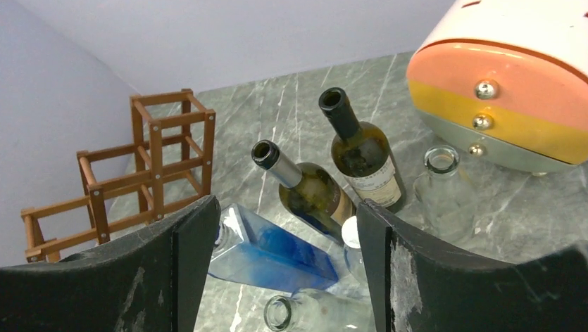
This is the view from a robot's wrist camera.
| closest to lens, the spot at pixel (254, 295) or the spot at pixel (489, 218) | The spot at pixel (489, 218) |
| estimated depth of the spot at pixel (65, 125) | 32.0 in |
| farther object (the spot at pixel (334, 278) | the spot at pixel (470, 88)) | The spot at pixel (334, 278) |
